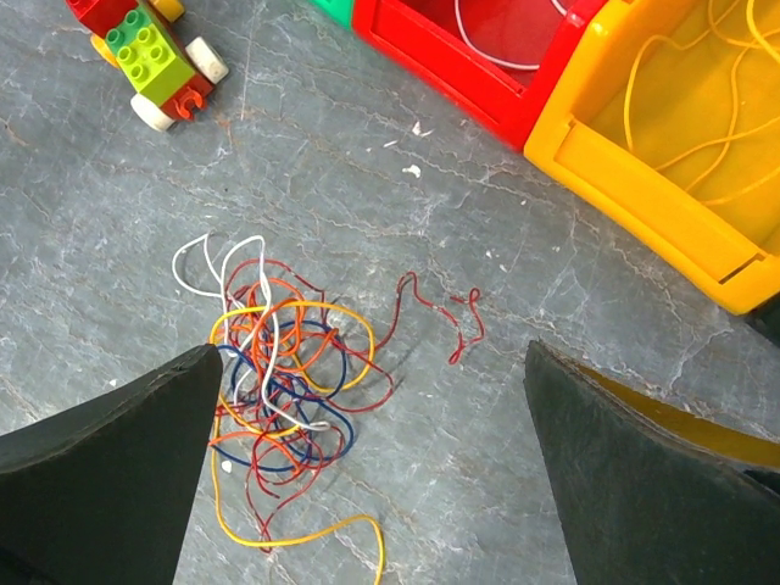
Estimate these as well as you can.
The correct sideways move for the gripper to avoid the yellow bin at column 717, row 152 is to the left.
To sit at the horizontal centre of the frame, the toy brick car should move right.
